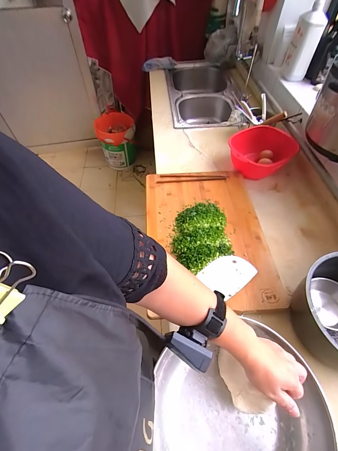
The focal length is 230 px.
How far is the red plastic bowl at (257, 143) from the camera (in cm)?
84.2
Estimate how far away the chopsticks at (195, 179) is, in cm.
80.5
